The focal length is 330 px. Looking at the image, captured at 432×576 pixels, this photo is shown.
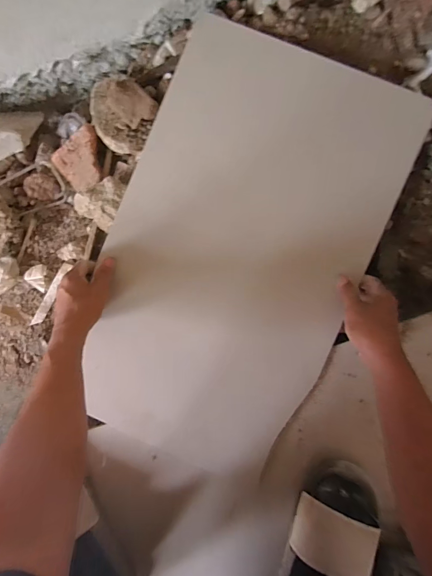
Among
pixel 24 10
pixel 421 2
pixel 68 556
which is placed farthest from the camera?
pixel 421 2

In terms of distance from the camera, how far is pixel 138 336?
1.645ft

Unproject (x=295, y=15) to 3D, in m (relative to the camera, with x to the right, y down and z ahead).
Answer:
(0.110, -0.384, 0.467)

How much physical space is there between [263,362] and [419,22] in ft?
1.68

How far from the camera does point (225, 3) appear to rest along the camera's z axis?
0.47 meters

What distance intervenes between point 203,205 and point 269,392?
0.29 meters

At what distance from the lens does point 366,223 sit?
0.46 metres

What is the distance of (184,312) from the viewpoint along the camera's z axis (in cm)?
49.8

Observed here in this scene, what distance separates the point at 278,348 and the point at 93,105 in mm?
450

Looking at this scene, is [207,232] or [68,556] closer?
[68,556]

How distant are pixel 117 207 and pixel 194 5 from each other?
297 millimetres

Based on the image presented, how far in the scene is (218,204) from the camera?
485mm

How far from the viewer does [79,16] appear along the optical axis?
1.273 feet

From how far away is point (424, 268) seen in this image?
49.9 cm

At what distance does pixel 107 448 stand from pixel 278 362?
0.28 m

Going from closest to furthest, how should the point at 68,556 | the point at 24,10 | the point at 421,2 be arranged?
the point at 68,556 < the point at 24,10 < the point at 421,2

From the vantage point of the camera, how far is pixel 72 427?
32.6cm

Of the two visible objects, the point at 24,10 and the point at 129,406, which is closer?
the point at 24,10

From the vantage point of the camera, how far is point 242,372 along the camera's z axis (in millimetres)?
489

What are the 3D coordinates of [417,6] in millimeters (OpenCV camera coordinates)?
(270, -380, 460)

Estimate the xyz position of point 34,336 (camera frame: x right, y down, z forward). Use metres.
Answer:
(-0.301, 0.080, 0.529)

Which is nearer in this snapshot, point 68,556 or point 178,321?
point 68,556

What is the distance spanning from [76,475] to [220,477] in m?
0.24
